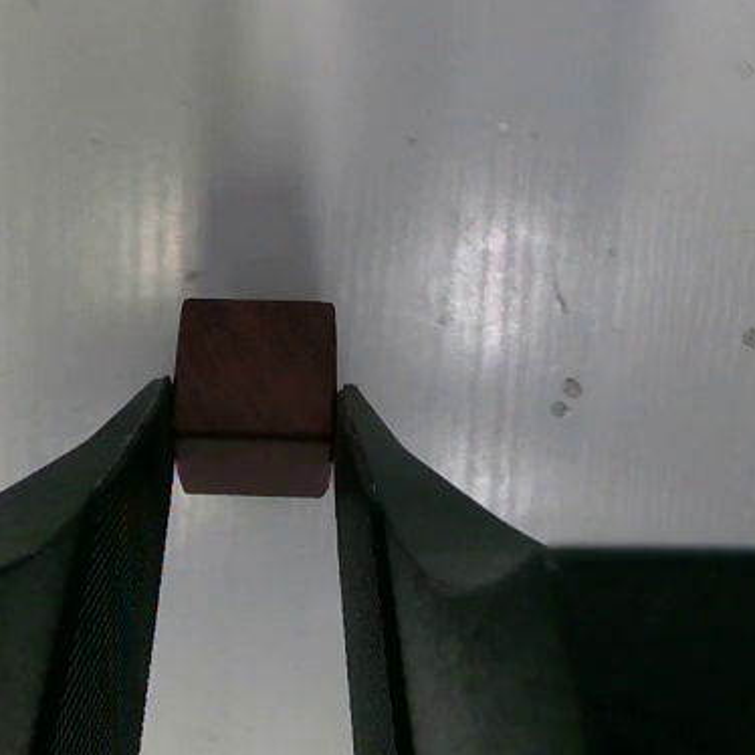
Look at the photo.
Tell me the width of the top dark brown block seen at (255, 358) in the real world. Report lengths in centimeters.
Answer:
2.9cm
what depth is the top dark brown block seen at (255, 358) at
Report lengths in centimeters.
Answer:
14.7cm
